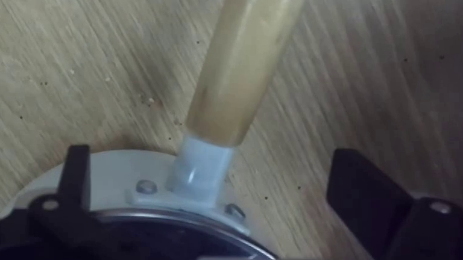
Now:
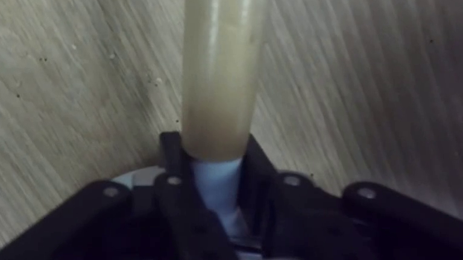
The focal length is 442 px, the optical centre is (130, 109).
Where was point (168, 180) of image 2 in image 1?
on the gripper
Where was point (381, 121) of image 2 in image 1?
[362, 135]
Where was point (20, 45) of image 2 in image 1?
[22, 71]
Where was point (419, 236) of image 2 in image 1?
on the gripper
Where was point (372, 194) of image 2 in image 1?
on the gripper
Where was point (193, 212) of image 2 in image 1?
on the gripper
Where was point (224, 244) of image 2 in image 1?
on the gripper
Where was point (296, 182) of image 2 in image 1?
on the gripper
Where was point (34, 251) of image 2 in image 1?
on the gripper
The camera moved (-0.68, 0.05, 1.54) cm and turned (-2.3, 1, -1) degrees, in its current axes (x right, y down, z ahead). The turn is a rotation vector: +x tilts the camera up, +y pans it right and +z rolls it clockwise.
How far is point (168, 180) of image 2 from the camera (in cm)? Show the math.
Match in image 1: it moves with the camera, so can't triangulate
Depth ≈ 12.8 cm
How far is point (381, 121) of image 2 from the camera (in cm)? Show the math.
Match in image 1: (362, 135)
Lens distortion: small
With the camera's turn undone = (362, 135) rotated by (2.3, -1, 1) degrees = (352, 121)
Disparity in x = 352 − 381 = -29 px
Pixels from centre = 352 − 130 = 222 px
Depth = (focal length × move right − pixels from centre × move ahead) ÷ disparity = (442 × (-0.68) − 222 × 1.54) ÷ (-29) = (-300.56 − 341.88) ÷ (-29) = -642.44 ÷ (-29) = 22.2 cm
